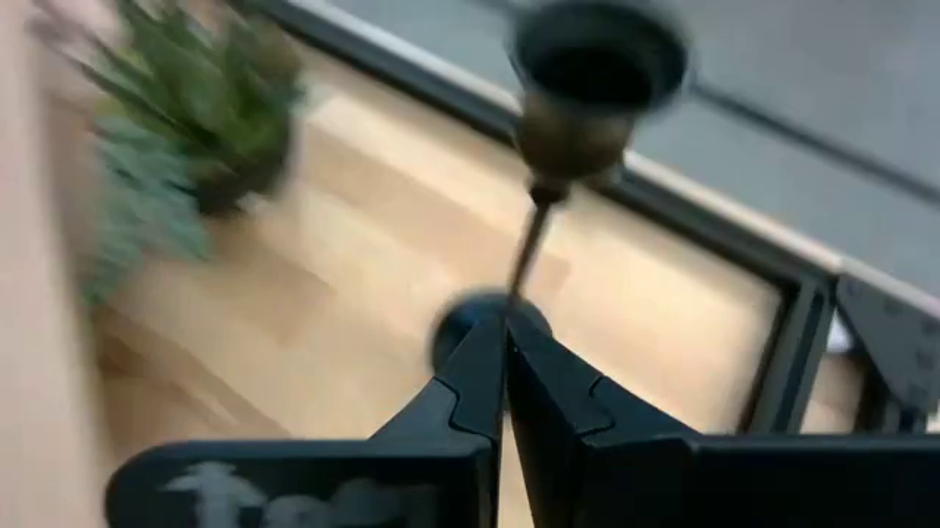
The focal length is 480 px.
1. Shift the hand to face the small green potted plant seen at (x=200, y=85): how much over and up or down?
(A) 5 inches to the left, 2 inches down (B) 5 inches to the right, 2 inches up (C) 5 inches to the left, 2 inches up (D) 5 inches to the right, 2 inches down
(C) 5 inches to the left, 2 inches up
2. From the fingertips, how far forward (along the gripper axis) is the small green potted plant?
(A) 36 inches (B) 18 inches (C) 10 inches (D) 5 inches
(D) 5 inches
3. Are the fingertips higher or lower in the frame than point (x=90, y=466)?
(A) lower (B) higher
(B) higher
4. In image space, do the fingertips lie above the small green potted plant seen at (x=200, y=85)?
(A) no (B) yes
(A) no
